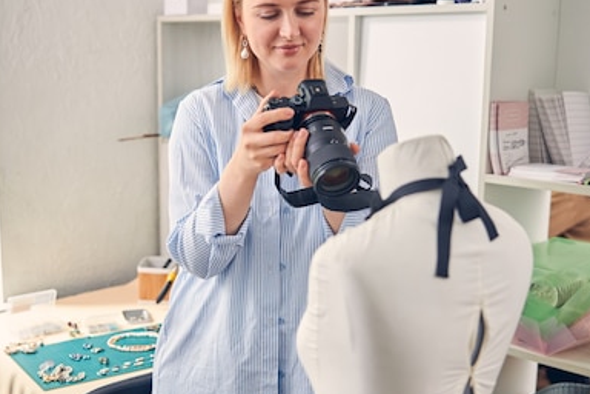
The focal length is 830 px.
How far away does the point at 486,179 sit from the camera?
2.00m

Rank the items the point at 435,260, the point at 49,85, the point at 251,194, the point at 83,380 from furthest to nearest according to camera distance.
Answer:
1. the point at 49,85
2. the point at 83,380
3. the point at 251,194
4. the point at 435,260

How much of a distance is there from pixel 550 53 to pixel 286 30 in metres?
0.96

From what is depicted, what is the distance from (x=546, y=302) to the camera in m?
1.91

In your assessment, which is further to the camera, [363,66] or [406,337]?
[363,66]

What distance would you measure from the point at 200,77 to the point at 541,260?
1468 millimetres

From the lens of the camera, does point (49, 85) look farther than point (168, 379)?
Yes

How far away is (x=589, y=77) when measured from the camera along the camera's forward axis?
2110 millimetres

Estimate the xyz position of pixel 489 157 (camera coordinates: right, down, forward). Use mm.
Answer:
(460, -92, 1988)

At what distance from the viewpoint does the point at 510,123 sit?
1996 mm

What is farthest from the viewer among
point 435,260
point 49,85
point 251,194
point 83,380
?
point 49,85

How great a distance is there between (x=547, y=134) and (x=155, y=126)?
1.40 m

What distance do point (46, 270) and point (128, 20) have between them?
864mm

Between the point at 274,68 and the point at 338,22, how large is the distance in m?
0.90

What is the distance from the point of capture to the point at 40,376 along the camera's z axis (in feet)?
6.48

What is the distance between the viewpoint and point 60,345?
2.20 m

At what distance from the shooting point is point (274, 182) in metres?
1.46

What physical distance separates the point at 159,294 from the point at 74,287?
365 millimetres

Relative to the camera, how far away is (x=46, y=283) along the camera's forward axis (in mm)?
2668

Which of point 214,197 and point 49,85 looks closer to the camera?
point 214,197

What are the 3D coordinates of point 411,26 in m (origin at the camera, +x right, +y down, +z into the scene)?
(0.30, -0.44, 2.16)

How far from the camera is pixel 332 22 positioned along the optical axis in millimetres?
2386

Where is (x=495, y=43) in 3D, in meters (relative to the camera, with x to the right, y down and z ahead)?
(0.46, -0.35, 1.95)
